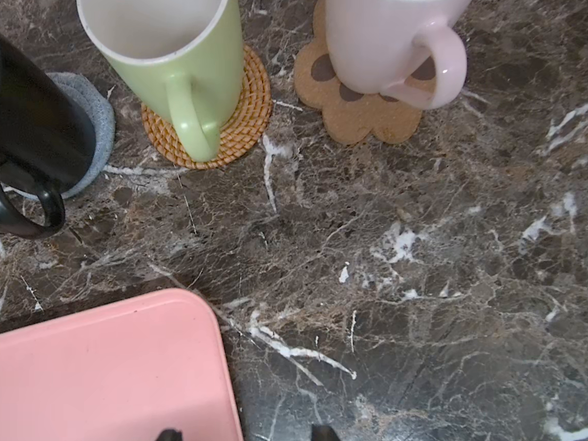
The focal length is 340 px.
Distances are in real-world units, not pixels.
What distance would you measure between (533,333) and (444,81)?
178 mm

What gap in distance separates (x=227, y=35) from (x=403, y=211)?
166 mm

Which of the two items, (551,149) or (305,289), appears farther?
(551,149)

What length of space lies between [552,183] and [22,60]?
0.363 metres

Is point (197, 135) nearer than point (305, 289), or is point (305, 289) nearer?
point (197, 135)

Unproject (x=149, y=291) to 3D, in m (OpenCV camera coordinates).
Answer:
(-0.114, 0.052, 0.254)

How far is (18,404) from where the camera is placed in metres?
0.232

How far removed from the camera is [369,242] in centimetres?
26.6

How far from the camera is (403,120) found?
0.278m

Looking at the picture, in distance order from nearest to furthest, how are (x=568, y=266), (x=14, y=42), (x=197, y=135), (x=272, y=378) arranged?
(x=197, y=135) → (x=272, y=378) → (x=568, y=266) → (x=14, y=42)

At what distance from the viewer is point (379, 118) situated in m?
0.277

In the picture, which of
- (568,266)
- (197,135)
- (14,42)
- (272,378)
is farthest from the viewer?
(14,42)

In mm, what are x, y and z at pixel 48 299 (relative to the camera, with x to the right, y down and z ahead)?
(-199, 59, 250)

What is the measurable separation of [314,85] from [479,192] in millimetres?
143

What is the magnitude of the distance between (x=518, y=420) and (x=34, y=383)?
13.90 inches

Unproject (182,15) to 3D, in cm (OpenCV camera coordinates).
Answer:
(-7.7, -12.8, 23.6)

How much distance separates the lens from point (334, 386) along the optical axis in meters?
0.246

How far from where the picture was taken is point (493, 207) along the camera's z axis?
273 millimetres

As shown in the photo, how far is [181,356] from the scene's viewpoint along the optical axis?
0.796ft

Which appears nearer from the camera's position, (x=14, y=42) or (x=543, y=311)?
(x=543, y=311)

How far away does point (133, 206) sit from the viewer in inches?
10.45

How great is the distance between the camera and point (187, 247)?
10.29 inches

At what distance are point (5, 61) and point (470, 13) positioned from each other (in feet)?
1.064
